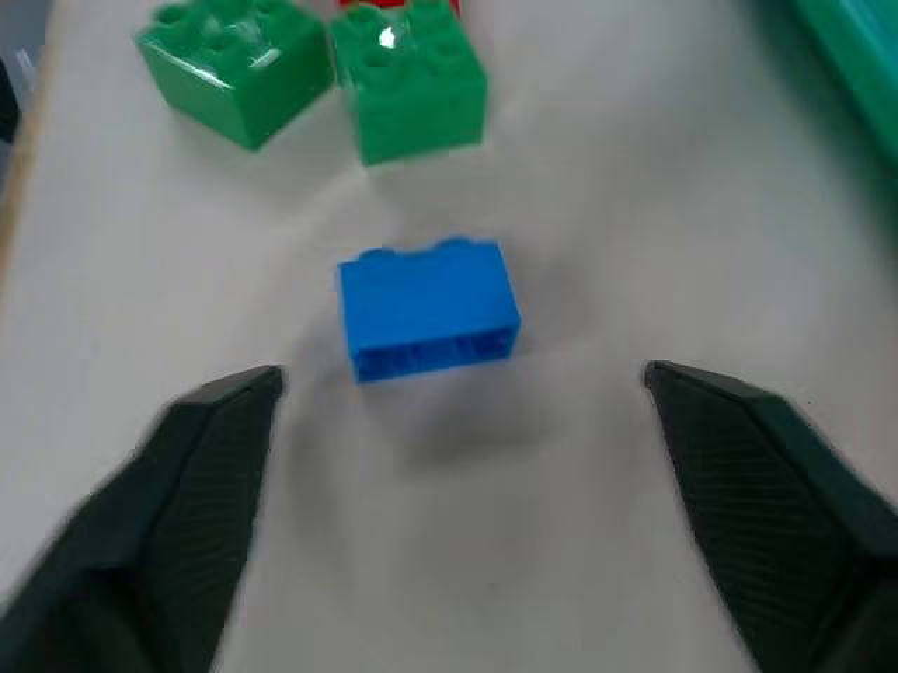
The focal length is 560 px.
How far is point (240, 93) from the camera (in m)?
0.123
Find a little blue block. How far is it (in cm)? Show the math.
Pixel: (427, 309)
Opposite edges: (343, 321), (513, 290)
Size in the image = sqrt((513 - 343)^2 + (321 - 290)^2) = 173 px
Physical size: about 3.2 cm
Depth = focal length * physical size / size in the image = 560 * 3.2 / 173 = 10.4 cm
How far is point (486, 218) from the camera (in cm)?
13.4
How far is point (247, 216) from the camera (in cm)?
13.3
